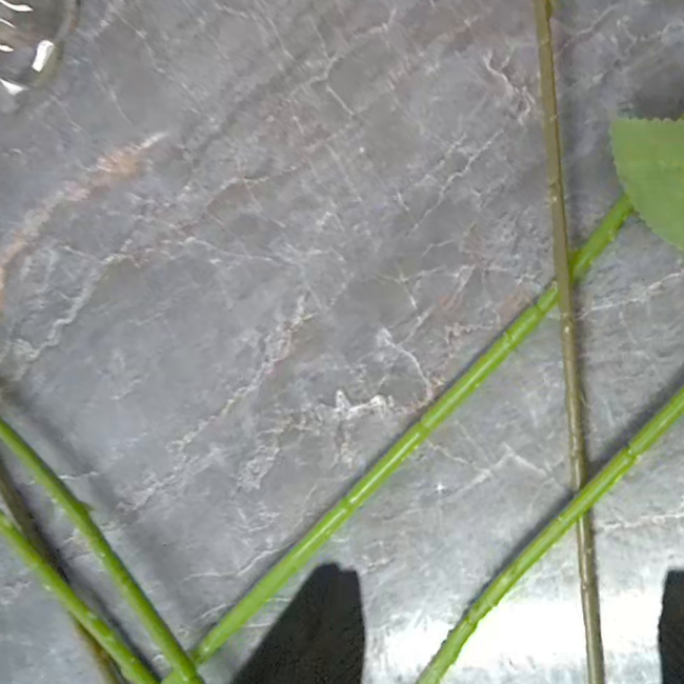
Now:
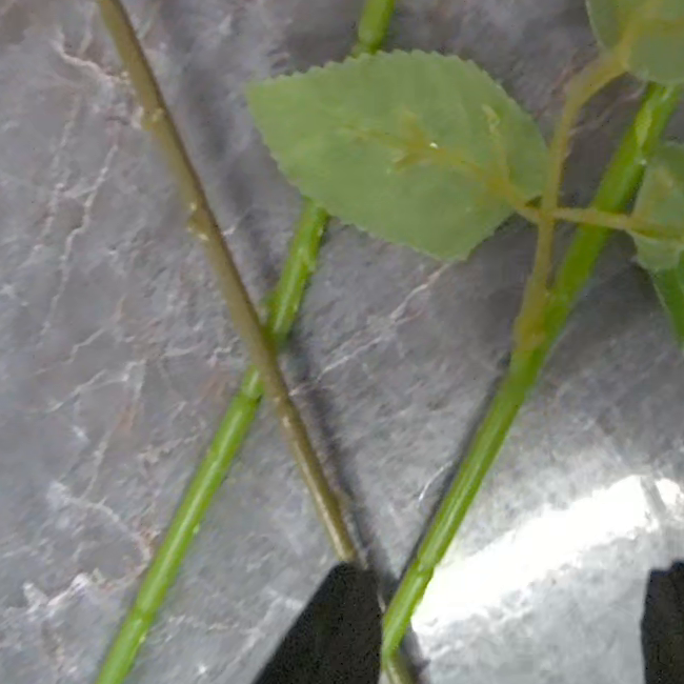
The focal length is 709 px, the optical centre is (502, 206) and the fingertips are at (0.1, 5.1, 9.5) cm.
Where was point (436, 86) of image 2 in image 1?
out of view
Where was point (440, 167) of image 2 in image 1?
out of view
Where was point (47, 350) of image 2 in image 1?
[411, 242]
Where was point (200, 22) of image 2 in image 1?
[582, 72]
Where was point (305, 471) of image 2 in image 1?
[562, 372]
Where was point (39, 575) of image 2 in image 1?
[350, 387]
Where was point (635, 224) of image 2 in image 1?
out of view
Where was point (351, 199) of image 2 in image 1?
[651, 204]
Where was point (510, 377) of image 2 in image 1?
out of view
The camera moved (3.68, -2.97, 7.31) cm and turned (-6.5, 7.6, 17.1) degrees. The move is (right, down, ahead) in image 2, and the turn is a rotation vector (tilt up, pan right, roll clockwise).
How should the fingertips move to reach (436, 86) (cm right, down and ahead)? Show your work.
In image 1: out of view, so can't triangulate
Depth ≈ 11.7 cm
Right of the camera ≈ -1.1 cm
Down from the camera ≈ -1.8 cm
Offset = (right, down, depth) − fingertips = (-1.1, -1.8, 11.7) − (0.1, 5.1, 9.5) = (-1.2, -6.9, 2.2) cm
Between the fingers? no
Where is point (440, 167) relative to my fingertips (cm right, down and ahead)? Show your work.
In image 1: out of view, so can't triangulate
Depth ≈ 12.0 cm
Right of the camera = (x − centre x) × depth / focal length = (440 − 502) × 12.0 / 709 = -1.0 cm
Down from the camera = (y − centre y) × depth / focal length = (167 − 206) × 12.0 / 709 = -0.7 cm
Offset = (right, down, depth) − fingertips = (-1.0, -0.7, 12.0) − (0.1, 5.1, 9.5) = (-1.1, -5.8, 2.5) cm
Between the fingers? no
